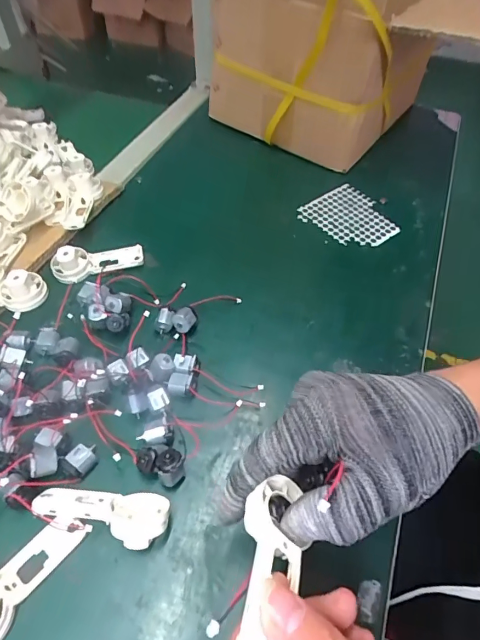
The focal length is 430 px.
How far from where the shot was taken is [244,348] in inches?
16.16

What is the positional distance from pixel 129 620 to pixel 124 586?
1.9cm

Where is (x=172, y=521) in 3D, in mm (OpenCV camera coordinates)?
(-49, 148, 312)

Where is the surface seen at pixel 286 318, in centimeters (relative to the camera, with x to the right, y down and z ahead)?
(4.7, -0.2, 43.3)

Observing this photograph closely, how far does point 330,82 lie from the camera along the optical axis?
65.4 cm

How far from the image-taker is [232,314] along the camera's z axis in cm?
42.9

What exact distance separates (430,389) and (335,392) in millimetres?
67

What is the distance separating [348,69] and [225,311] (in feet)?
1.363

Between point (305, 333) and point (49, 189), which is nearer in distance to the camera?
point (305, 333)

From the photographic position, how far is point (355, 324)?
16.92 inches

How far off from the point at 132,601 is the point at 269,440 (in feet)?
0.508

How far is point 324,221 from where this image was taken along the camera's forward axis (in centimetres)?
51.6

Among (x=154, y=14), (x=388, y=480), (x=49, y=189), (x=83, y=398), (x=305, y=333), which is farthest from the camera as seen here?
(x=154, y=14)

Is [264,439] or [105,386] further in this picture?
[105,386]

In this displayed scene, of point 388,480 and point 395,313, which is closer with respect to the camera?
point 388,480

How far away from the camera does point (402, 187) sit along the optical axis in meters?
0.592

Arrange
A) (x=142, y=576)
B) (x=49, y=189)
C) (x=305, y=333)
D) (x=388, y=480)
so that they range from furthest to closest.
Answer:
(x=49, y=189) > (x=305, y=333) > (x=142, y=576) > (x=388, y=480)

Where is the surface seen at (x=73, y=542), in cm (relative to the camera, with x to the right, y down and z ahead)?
(-11.7, 15.6, 29.9)

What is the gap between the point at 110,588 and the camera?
11.22 inches

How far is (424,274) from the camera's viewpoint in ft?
1.544

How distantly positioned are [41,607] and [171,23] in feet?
6.663

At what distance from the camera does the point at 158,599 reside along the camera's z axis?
0.282 metres

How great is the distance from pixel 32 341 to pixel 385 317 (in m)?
0.341
